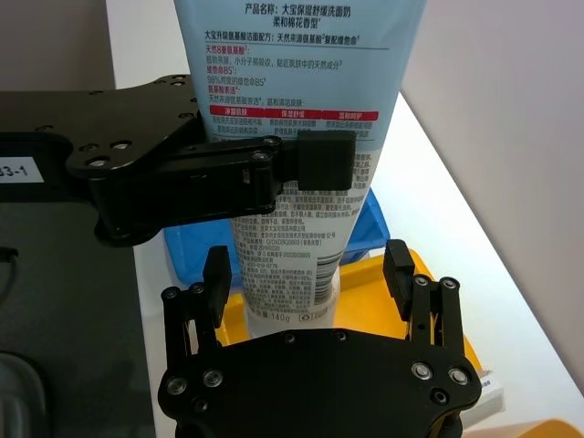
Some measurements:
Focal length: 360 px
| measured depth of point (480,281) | 19.1 inches |
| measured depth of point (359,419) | 3.8 inches |
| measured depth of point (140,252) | 16.7 inches |
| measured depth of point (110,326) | 39.3 inches |
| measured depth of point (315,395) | 4.1 inches |
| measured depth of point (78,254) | 42.6 inches |
